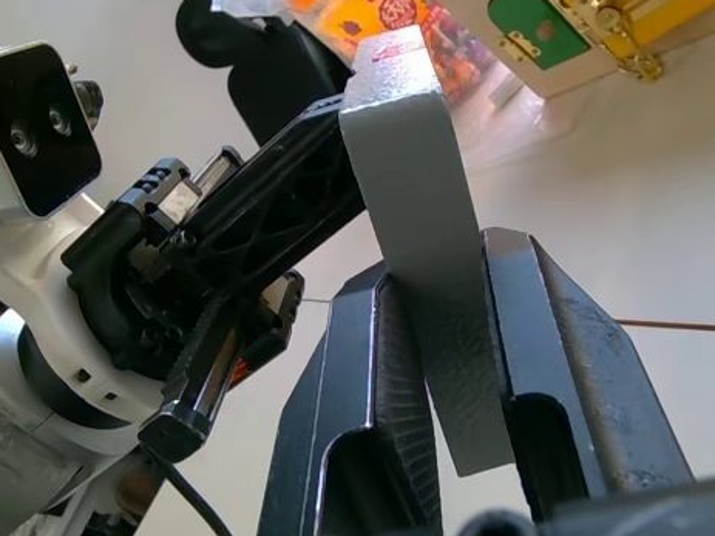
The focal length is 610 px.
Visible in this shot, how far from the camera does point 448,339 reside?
9.2cm

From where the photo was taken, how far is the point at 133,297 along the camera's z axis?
0.17 metres

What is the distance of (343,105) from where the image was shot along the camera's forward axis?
8.6 cm

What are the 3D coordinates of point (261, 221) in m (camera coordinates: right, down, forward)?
(-0.023, -0.012, 0.152)

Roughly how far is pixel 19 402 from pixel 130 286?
55mm

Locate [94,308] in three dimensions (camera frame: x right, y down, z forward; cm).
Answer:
(-6.8, 1.0, 16.3)

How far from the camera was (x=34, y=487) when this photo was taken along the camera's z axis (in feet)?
0.65

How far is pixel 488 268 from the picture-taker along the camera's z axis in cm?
8.3

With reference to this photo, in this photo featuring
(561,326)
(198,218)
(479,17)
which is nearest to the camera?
(561,326)

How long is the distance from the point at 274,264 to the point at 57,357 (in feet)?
0.20

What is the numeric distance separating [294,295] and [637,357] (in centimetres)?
14.0

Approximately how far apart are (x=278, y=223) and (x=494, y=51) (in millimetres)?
318

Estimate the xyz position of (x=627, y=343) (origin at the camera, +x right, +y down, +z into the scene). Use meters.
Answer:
(0.031, 0.009, 0.066)

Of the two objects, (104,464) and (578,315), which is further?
(104,464)

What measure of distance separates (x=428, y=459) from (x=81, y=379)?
0.404 ft

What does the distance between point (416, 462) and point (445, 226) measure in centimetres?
3.3

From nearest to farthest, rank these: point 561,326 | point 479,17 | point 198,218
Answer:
point 561,326, point 198,218, point 479,17

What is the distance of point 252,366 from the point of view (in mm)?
185

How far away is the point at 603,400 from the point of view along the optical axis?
0.196 ft

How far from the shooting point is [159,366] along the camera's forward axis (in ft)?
0.57

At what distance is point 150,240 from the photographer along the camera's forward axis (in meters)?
0.16

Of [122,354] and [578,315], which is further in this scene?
[122,354]

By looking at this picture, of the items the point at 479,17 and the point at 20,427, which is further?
the point at 479,17
